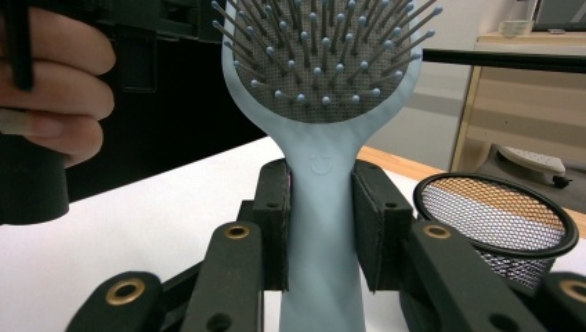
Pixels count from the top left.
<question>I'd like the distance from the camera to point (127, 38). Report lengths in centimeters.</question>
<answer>Roughly 14.6 cm.</answer>
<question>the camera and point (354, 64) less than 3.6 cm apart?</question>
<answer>No.</answer>
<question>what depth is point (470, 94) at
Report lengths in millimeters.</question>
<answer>Roughly 1257 mm.</answer>
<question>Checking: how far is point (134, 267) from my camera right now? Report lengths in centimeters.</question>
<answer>Roughly 28.6 cm.</answer>
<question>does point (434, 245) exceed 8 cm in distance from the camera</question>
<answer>No.</answer>
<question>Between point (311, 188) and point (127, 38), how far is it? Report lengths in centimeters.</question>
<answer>Roughly 12.4 cm.</answer>
